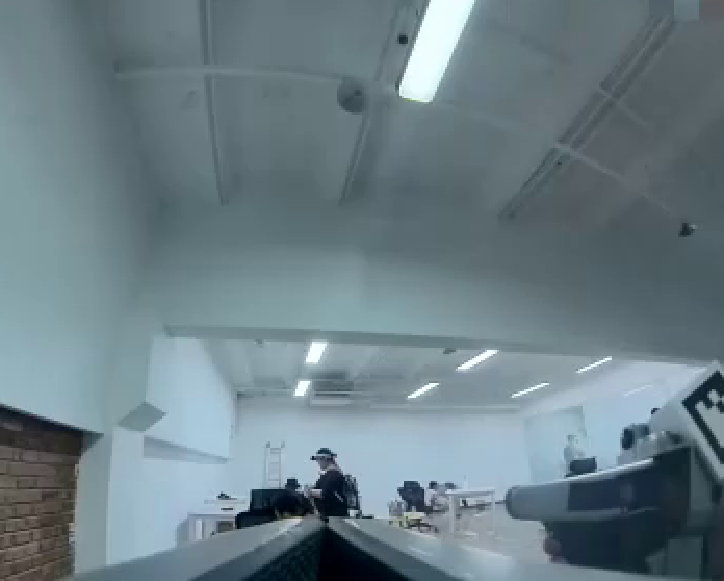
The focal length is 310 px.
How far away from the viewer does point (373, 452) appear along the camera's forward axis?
575.9 cm

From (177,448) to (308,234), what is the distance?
271.7cm

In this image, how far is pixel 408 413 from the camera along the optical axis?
6345 millimetres

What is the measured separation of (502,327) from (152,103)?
2884 millimetres

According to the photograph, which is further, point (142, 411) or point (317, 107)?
point (317, 107)

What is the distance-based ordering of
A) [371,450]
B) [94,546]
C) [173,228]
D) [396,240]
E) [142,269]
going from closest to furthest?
[94,546] < [142,269] < [173,228] < [396,240] < [371,450]

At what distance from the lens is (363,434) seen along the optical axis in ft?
19.46

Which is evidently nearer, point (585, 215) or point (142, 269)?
point (142, 269)

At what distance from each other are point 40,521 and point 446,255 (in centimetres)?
318.1

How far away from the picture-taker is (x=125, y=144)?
154.9 centimetres

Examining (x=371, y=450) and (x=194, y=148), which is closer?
(x=194, y=148)

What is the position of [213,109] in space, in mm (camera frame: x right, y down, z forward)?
(-834, -1118, 1703)

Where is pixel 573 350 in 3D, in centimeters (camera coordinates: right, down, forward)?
(204.7, 49.0, 277.2)

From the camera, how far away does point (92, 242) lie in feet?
4.17

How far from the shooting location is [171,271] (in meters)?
1.98

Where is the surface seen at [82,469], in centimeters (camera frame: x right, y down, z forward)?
(-148.6, 88.2, 109.4)

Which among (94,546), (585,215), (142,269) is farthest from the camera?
(585,215)

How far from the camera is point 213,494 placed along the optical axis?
4.30 metres

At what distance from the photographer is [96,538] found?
93.2 cm

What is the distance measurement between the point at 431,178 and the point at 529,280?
4.198 feet

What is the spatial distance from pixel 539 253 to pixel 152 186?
3.48m

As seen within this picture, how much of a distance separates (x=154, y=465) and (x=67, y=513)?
53.99 inches

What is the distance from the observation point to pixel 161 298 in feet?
6.11
